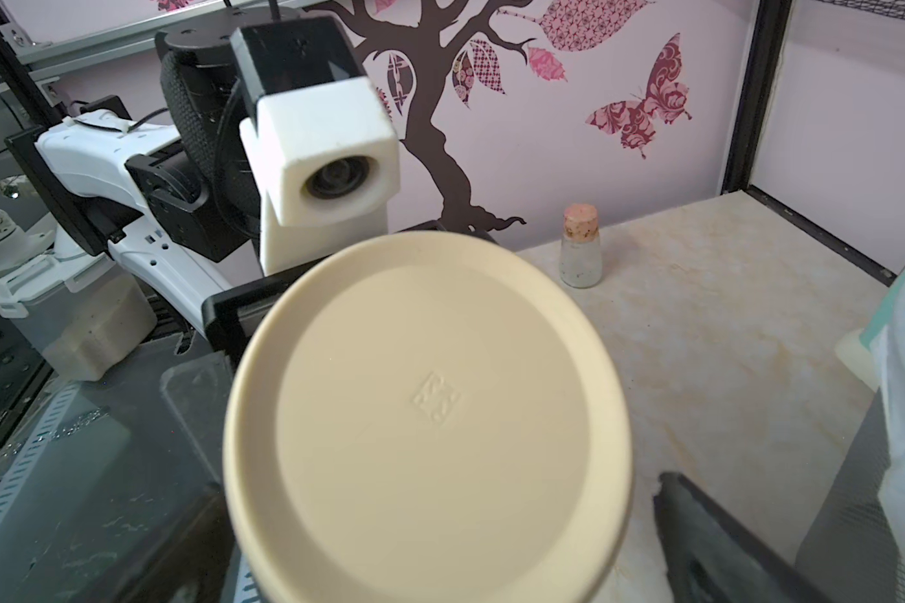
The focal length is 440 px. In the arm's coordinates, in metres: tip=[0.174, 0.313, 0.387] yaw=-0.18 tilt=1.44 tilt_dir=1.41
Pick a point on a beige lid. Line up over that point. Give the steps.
Beige lid: pixel (366, 380)
Going straight down, the gripper lands at: (446, 504)
Offset right in the image: about -0.014 m
Offset up in the image: about 0.014 m
Image right, in the arm's axes = (cos(yaw), sin(yaw)) = (cos(-0.18), sin(-0.18)) = (0.984, -0.179)
Image up, in the arm's axes = (-sin(yaw), cos(yaw)) = (0.179, 0.984)
Move = offset right * image right + offset up * image up = -0.014 * (0.984, -0.179) + 0.014 * (0.179, 0.984) = (-0.011, 0.016) m
Target = tip + move = (0.174, 0.313) + (-0.011, 0.016) = (0.163, 0.329) m
Length of the move = sqrt((-0.011)^2 + 0.016^2) = 0.019 m
Lined up already (within 0.02 m)? 0.019 < 0.02, so yes
